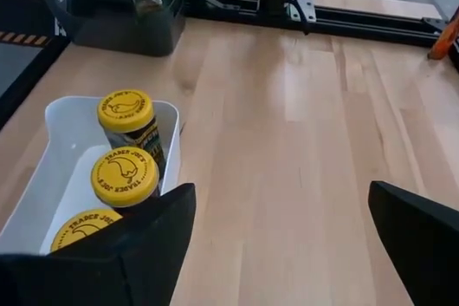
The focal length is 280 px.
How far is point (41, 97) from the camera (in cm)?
40.2
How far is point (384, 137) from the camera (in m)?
0.417
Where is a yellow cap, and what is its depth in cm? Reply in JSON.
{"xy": [125, 107], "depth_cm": 25.5}
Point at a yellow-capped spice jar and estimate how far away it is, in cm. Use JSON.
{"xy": [125, 172], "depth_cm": 21.7}
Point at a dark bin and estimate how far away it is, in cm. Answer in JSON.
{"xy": [101, 21], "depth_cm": 43.3}
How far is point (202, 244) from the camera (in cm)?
30.2
